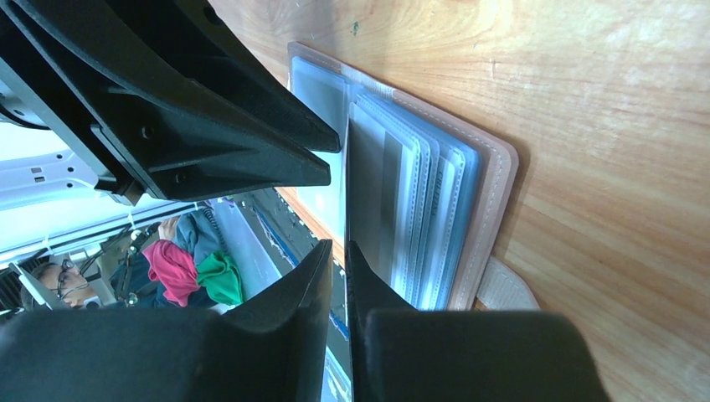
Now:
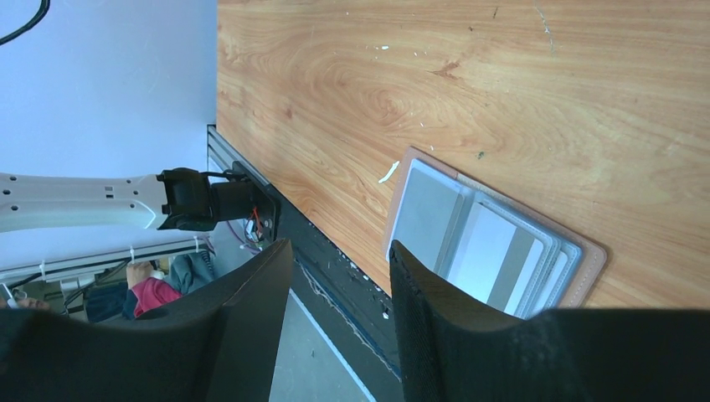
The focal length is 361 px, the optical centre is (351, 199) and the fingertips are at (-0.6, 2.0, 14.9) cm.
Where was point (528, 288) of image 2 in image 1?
[408, 223]
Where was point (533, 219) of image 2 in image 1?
[420, 114]
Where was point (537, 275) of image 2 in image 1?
[417, 204]
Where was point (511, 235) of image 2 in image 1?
[382, 144]
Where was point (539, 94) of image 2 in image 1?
out of view
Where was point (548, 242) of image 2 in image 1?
[421, 148]
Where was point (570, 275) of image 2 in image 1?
[467, 198]
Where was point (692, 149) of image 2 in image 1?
out of view
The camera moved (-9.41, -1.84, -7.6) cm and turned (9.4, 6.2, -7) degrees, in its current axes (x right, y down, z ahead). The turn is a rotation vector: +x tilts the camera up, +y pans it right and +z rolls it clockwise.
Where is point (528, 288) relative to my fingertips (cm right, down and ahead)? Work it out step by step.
Same point in image 1: (408, 223)
Lens distortion: small
With the camera's turn undone = (408, 223) rotated by (-9.4, -6.2, 7) degrees = (362, 288)
Parallax in x = 362 - 528 = -166 px
Pixels from centre = 362 - 351 = 11 px
Depth = (focal length × move right - pixels from centre × move ahead) / parallax = (361 × (-9.41) - 11 × (-7.6)) / (-166) = (-3397.01 - (-83.6)) / (-166) = -3313.41 / (-166) = 20.0 cm
Right of the camera = (x - centre x) × depth / focal length = (528 - 351) × 20.0 / 361 = 9.8 cm
Down from the camera = (y - centre y) × depth / focal length = (288 - 199) × 20.0 / 361 = 4.9 cm
Offset = (right, down, depth) - fingertips = (9.8, 4.9, 20.0) - (-0.6, 2.0, 14.9) = (10.4, 2.9, 5.1) cm
Between the fingers? no
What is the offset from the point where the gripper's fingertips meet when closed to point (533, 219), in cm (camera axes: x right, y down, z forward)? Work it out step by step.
Same point in image 1: (420, 114)
Lens distortion: small
With the camera's turn undone = (420, 114) rotated by (-9.4, -6.2, 7) degrees = (385, 182)
Parallax in x = 385 - 533 = -148 px
Pixels from centre = 385 - 351 = 34 px
Depth = (focal length × move right - pixels from centre × move ahead) / parallax = (361 × (-9.41) - 34 × (-7.6)) / (-148) = (-3397.01 - (-258.4)) / (-148) = -3138.61 / (-148) = 21.2 cm
Right of the camera = (x - centre x) × depth / focal length = (533 - 351) × 21.2 / 361 = 10.7 cm
Down from the camera = (y - centre y) × depth / focal length = (219 - 199) × 21.2 / 361 = 1.2 cm
Offset = (right, down, depth) - fingertips = (10.7, 1.2, 21.2) - (-0.6, 2.0, 14.9) = (11.3, -0.8, 6.3) cm
Between the fingers? no
